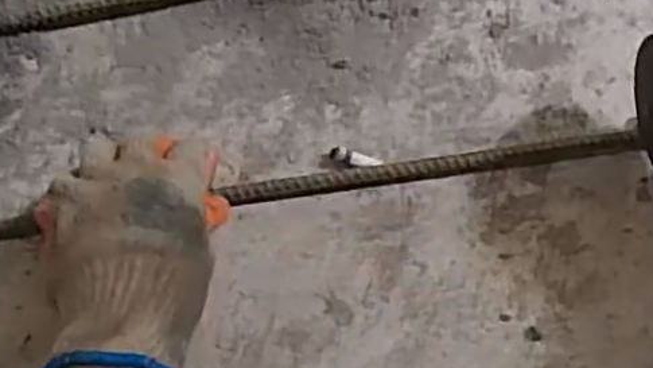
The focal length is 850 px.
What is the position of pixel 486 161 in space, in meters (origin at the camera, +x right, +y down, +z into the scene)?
(0.107, -0.015, 0.561)

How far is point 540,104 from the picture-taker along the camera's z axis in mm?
567

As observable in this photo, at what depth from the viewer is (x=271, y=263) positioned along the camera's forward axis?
552 millimetres

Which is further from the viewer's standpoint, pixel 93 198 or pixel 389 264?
pixel 389 264

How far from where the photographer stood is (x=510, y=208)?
558mm

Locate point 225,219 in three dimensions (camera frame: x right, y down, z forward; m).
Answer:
(-0.065, 0.022, 0.550)

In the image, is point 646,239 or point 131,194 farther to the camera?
point 646,239

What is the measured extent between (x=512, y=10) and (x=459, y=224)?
0.498ft

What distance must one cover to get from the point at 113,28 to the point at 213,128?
3.74 inches

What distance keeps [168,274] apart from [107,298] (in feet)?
0.111

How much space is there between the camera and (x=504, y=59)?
57.0cm

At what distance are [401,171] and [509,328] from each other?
0.123m

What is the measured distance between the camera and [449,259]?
1.821ft

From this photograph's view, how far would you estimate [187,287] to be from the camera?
46.3cm

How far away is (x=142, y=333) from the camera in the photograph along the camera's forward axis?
17.14 inches

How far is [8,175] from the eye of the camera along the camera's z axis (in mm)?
561

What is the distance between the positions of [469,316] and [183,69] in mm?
249

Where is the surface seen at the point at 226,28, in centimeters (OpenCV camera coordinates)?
(-6.7, -10.4, 57.0)

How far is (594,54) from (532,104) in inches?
2.21

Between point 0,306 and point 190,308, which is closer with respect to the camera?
point 190,308

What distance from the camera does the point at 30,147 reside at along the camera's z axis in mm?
565
